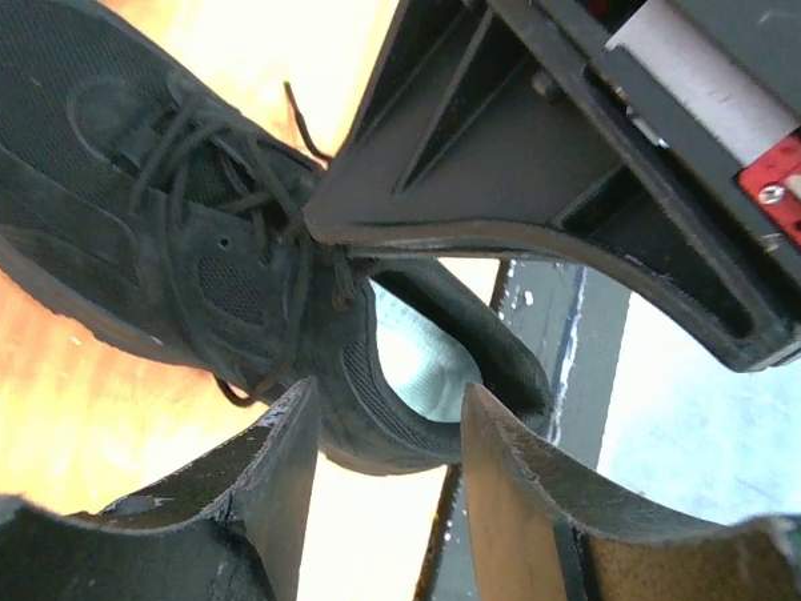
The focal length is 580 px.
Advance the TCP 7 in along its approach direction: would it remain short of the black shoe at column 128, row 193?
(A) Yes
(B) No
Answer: (B)
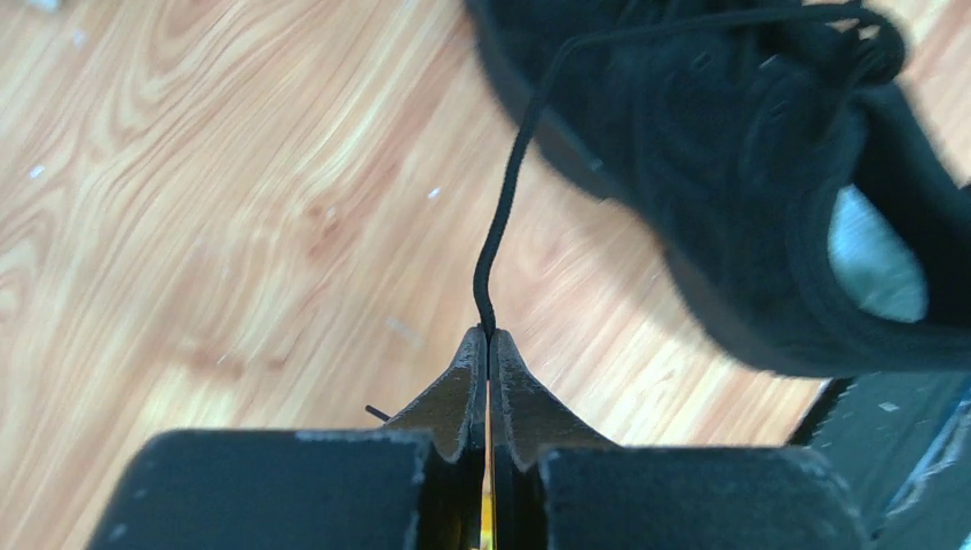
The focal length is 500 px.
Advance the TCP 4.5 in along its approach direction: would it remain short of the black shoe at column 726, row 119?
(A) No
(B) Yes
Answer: (A)
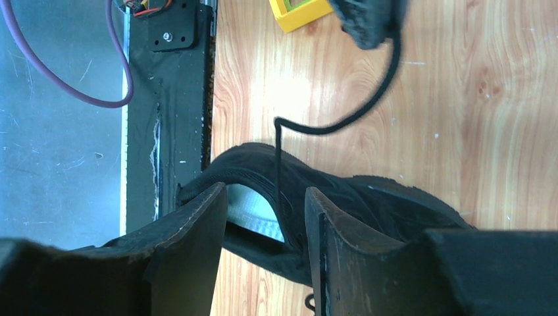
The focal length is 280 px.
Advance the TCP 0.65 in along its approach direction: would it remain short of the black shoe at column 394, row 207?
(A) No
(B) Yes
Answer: (B)
